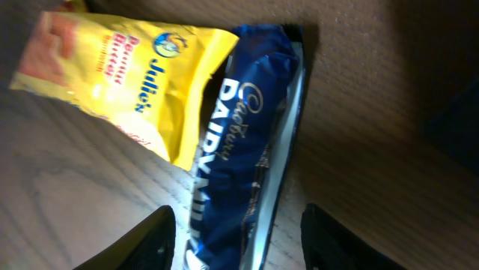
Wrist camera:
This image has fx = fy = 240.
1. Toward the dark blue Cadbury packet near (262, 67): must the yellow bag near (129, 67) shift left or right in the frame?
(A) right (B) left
(A) right
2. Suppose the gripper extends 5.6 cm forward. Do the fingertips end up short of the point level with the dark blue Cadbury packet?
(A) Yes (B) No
(B) No
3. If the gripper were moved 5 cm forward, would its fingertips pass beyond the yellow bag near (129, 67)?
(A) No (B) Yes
(B) Yes
